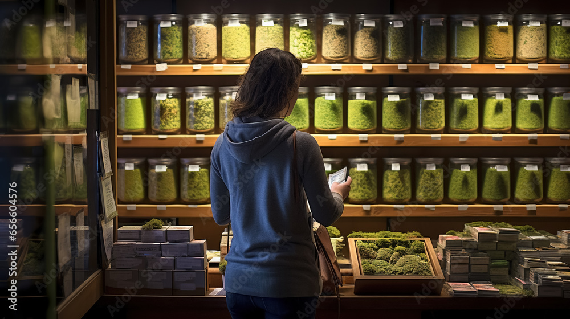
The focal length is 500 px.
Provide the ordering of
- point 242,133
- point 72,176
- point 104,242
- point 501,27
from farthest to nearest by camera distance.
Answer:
point 501,27 > point 104,242 > point 72,176 > point 242,133

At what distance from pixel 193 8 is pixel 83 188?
5.36ft

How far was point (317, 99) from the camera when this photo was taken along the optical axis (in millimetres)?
2975

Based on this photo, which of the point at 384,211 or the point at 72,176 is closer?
the point at 72,176

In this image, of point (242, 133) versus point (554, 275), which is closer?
point (242, 133)

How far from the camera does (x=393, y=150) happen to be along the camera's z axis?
3.34 meters

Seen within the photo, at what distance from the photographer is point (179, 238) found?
8.20 feet

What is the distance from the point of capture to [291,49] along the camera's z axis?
2.97m

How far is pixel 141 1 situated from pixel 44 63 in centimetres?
172

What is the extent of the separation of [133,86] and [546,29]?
2528 millimetres

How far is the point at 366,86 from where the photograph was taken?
3297 mm

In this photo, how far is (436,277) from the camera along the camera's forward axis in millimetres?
2439

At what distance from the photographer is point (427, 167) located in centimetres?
303

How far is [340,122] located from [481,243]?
1.03m

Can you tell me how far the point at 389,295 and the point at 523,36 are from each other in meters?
1.75

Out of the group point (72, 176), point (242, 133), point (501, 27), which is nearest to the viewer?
point (242, 133)

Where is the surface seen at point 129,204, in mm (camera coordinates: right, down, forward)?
(-925, 267, 3002)

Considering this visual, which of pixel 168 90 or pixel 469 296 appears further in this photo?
pixel 168 90

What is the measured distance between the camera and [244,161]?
1456mm

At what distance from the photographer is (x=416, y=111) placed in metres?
3.03

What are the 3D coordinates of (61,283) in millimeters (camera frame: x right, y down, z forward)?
(-840, 468, 1893)

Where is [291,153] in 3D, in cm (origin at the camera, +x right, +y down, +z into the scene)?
(2, -2, 143)

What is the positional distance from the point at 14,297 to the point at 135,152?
73.8 inches
